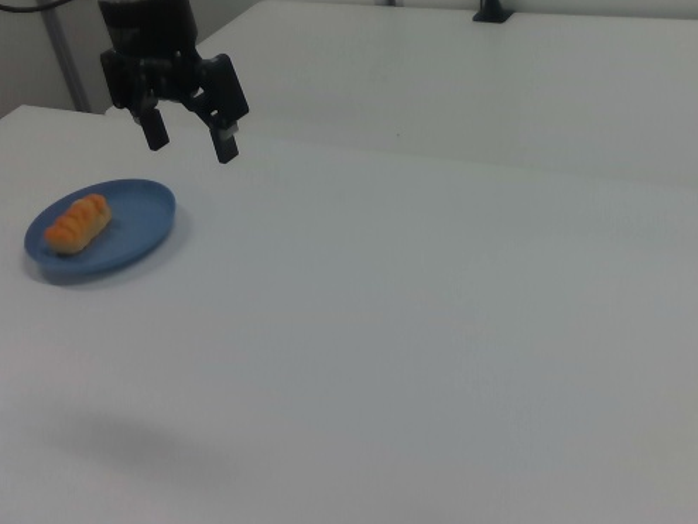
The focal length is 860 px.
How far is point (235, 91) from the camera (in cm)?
76.7
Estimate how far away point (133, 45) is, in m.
0.738
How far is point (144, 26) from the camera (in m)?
0.729
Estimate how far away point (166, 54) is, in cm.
74.6
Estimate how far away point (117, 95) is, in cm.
82.7
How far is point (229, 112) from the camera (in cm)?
76.2
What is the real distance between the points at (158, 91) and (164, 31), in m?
0.075
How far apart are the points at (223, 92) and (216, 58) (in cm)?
3.0
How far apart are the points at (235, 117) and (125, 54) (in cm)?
10.8
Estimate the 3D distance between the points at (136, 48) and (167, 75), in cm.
3.9
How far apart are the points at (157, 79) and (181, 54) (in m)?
0.047
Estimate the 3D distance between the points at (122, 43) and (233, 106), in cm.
10.9
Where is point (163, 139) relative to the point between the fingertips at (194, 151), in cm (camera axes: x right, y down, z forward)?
-3.6, -1.4, 2.1
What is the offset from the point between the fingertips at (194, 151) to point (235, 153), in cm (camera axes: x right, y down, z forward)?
4.6, 0.3, -3.1
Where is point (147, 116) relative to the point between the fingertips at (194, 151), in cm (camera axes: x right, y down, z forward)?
-4.6, -3.4, 0.1
